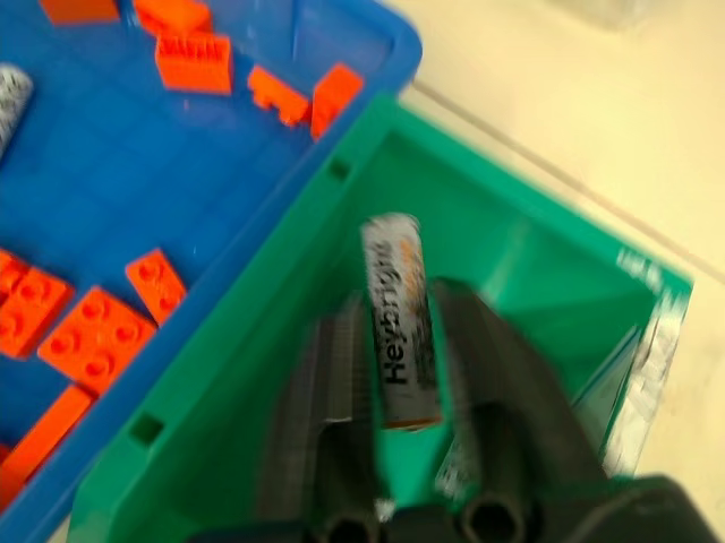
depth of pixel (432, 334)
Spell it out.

Ten centimetres

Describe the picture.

A gripper holds a Heybright battery over a green bin, next to a blue tray with orange toy bricks on a pale surface.

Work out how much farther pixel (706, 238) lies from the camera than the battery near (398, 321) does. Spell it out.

Seventeen centimetres

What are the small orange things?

Toy building bricks

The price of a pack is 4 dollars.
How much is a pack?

A pack costs 4 dollars.

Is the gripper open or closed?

Closed around an object

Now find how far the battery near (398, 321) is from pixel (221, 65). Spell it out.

Sixteen centimetres

